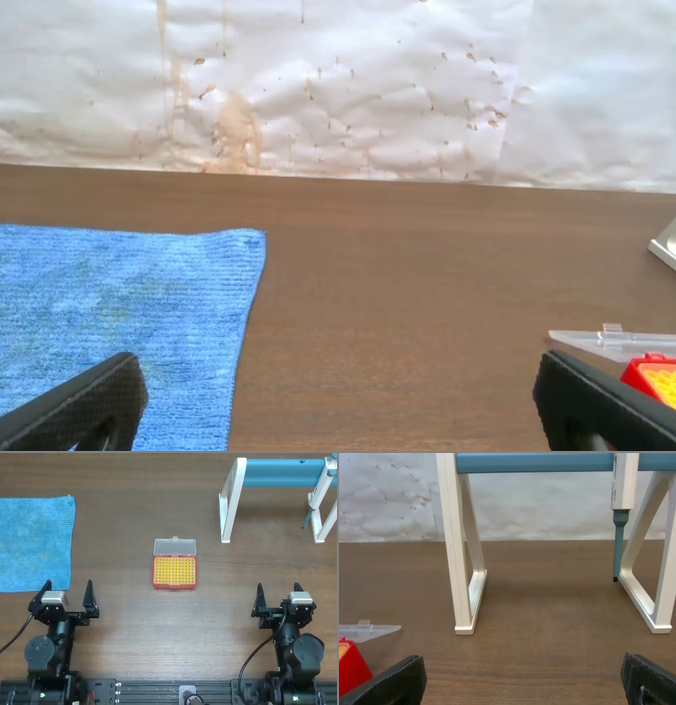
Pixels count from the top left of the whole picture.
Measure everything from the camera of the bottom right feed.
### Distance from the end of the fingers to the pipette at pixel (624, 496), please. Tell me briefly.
Straight-line range from the fingertips to the pipette at pixel (624, 496): 229 mm.

